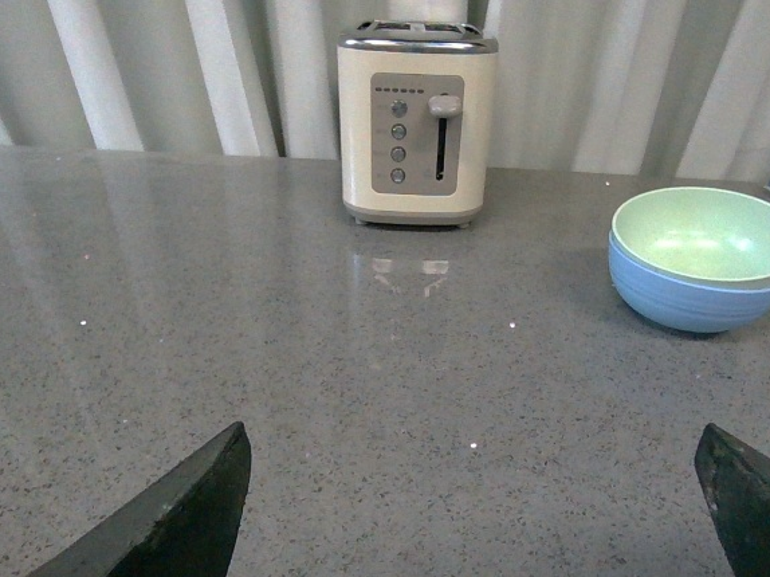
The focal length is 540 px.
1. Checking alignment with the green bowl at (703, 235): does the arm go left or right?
The green bowl at (703, 235)? right.
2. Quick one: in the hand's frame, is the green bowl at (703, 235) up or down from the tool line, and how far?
It's 9.0 cm down in the gripper's frame.
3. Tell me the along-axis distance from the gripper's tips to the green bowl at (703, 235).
36.2 cm forward.
